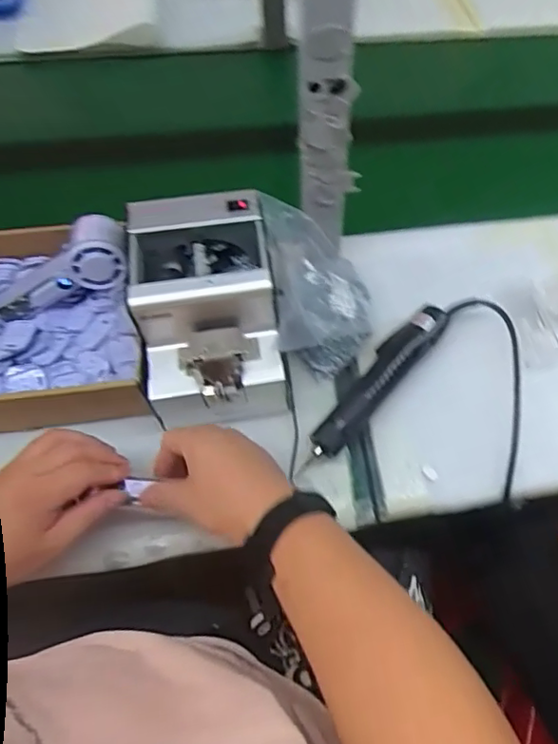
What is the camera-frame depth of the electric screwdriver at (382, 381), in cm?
59.5
